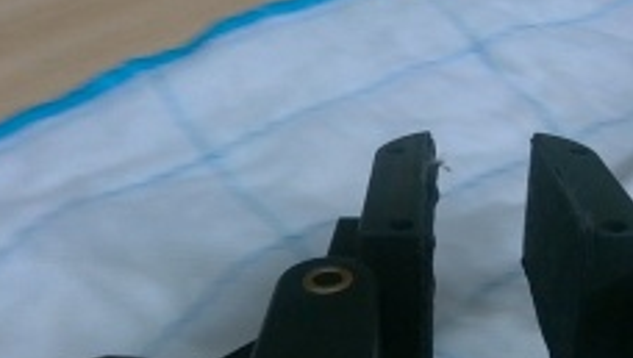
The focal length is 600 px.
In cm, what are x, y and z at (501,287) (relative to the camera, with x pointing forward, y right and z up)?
(15.4, 4.9, -2.9)

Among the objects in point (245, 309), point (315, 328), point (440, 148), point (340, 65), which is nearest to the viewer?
point (315, 328)

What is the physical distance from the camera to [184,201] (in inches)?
6.95

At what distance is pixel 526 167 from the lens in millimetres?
173

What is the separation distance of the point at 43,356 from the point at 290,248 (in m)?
0.06

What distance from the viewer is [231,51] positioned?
207mm

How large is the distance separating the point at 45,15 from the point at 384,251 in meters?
0.19

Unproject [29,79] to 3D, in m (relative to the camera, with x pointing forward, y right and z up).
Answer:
(0.206, -0.088, 0.031)

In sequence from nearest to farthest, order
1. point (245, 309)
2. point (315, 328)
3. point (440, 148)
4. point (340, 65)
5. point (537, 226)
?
point (315, 328)
point (537, 226)
point (245, 309)
point (440, 148)
point (340, 65)

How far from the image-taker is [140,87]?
200 millimetres

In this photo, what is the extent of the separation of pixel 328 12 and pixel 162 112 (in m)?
0.07

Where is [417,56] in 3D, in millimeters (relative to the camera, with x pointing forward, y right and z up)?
(201, 34, 41)

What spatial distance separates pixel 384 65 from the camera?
0.655ft

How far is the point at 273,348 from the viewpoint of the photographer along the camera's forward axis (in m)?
0.06

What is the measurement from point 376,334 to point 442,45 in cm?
15.8

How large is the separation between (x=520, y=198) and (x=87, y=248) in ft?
0.39

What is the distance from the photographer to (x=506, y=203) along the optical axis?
0.549 feet

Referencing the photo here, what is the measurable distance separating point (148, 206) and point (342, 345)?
0.12 m

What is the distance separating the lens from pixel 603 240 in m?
0.07

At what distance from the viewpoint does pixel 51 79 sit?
205 millimetres

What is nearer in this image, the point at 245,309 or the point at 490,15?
the point at 245,309

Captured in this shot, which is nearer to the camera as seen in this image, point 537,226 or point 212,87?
point 537,226

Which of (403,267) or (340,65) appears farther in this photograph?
(340,65)
